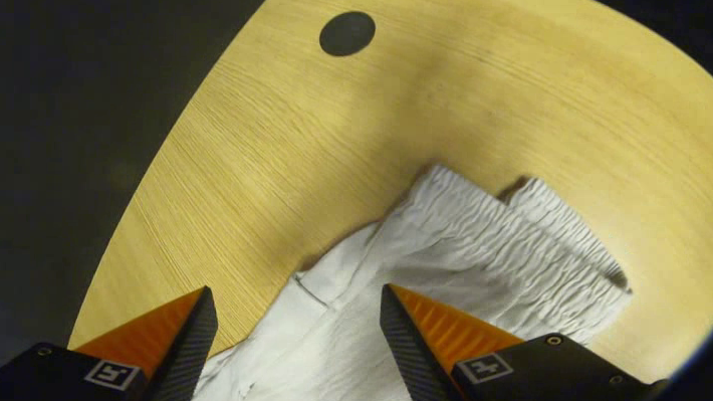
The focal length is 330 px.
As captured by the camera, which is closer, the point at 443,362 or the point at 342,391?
the point at 443,362

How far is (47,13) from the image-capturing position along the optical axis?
0.105 metres

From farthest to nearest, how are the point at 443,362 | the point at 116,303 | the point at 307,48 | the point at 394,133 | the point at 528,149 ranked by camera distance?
the point at 116,303, the point at 307,48, the point at 394,133, the point at 528,149, the point at 443,362

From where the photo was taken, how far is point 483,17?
222 millimetres

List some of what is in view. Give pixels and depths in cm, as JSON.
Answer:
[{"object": "trousers", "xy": [448, 260], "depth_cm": 19.3}]

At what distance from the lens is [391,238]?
20.9 cm

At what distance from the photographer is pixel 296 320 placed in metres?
0.225

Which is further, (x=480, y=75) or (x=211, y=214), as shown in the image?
(x=211, y=214)

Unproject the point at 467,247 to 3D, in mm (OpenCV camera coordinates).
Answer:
(69, 34, 189)

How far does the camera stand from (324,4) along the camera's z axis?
0.281m

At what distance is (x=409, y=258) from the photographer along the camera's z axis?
0.203 meters

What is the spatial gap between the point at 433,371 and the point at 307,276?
15.2 centimetres

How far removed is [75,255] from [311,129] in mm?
372

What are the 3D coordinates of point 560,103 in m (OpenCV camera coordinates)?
(0.158, -0.072, 0.196)

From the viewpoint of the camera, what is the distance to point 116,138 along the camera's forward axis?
10.15 inches

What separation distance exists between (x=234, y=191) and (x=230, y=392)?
0.743 feet

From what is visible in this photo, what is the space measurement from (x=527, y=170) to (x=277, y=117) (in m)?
0.218

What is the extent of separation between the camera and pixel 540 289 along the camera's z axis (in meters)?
0.173
